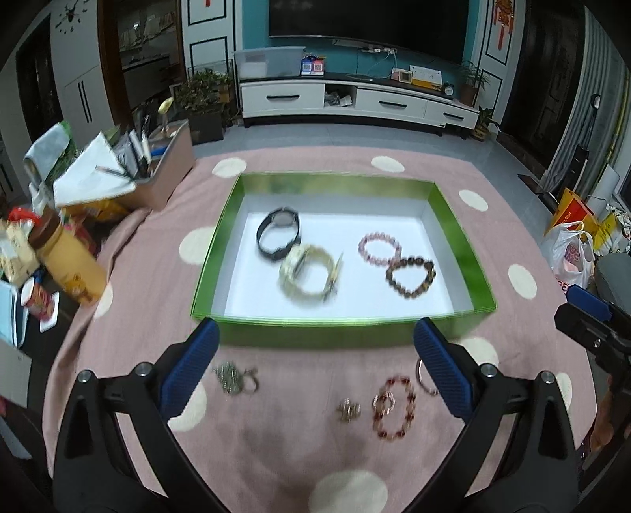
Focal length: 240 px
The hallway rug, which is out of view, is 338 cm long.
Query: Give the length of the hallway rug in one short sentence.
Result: The hallway rug is 338 cm long.
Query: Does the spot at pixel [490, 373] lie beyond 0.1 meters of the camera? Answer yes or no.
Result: no
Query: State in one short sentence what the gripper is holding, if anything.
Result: The gripper isn't holding anything.
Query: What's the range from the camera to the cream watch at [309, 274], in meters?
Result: around 0.288 meters
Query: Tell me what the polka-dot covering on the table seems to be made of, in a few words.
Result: Fabric
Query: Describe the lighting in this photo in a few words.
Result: Fairly even indoor lighting
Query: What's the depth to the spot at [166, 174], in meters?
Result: around 0.358 meters
